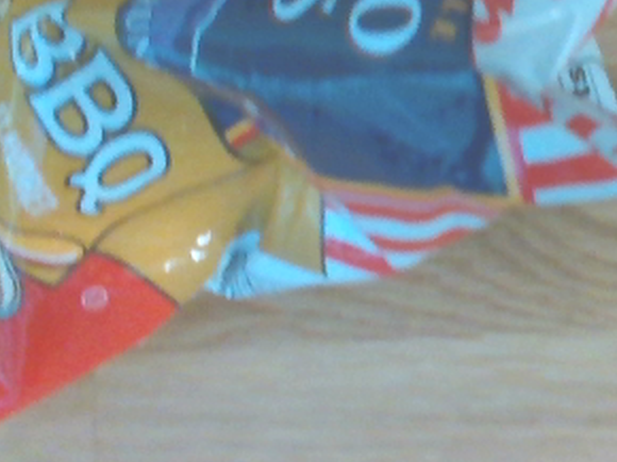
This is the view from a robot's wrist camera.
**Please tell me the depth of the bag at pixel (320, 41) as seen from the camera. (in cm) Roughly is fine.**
About 17 cm.

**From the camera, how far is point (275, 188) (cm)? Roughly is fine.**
About 21 cm.

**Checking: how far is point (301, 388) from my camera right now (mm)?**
About 258 mm.

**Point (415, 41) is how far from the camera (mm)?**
Approximately 165 mm.

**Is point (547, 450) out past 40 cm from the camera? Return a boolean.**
False

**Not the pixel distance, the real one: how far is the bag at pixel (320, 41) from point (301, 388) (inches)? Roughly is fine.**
4 in or so.

